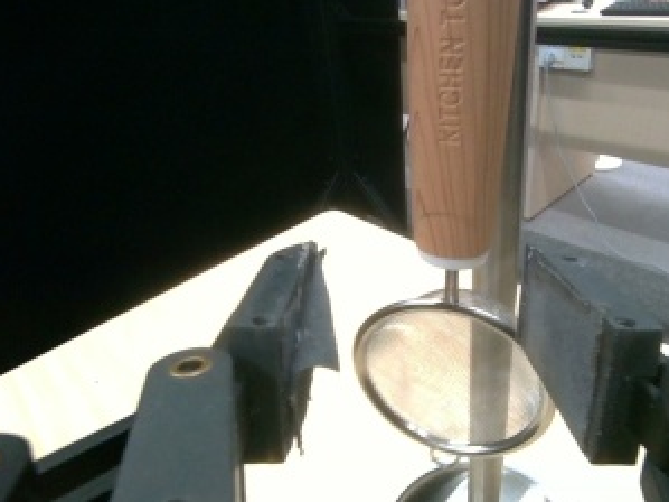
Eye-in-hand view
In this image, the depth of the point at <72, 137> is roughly 93.0 cm.
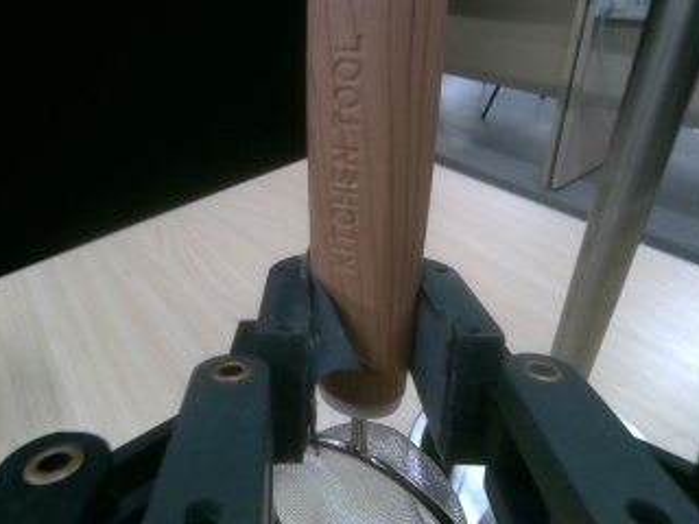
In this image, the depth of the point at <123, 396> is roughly 34.3 cm.
